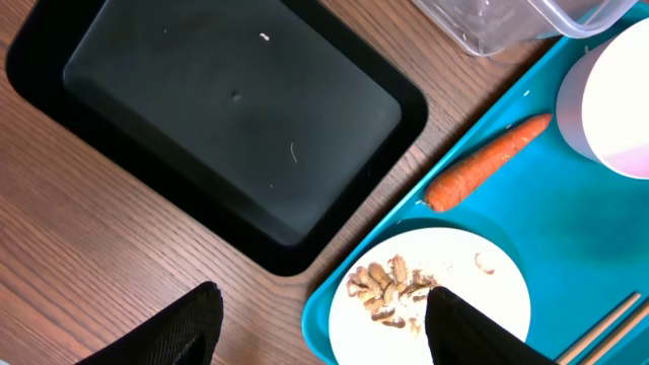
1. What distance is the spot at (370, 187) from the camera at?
About 26.7 centimeters
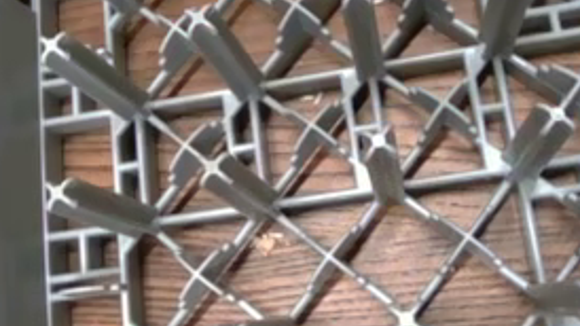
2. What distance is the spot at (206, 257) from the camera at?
About 29.8 centimeters
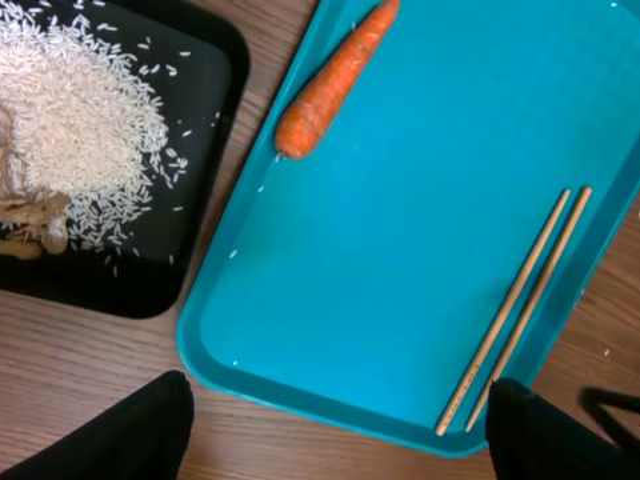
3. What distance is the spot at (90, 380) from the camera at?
About 31.6 centimeters
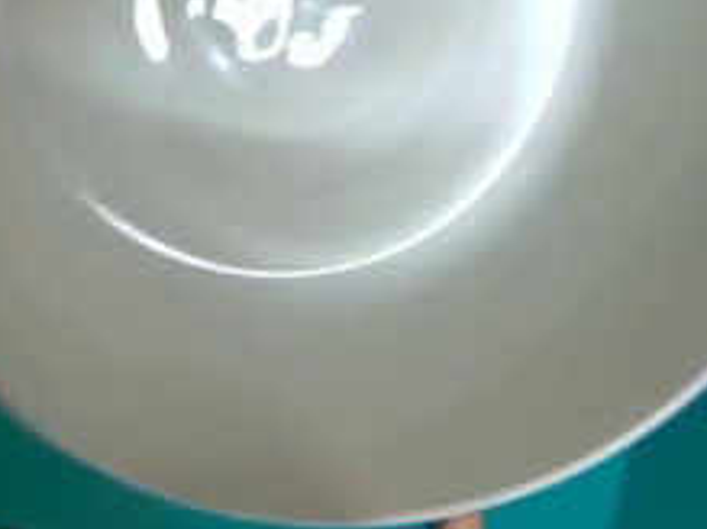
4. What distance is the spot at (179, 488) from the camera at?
About 11.1 centimeters
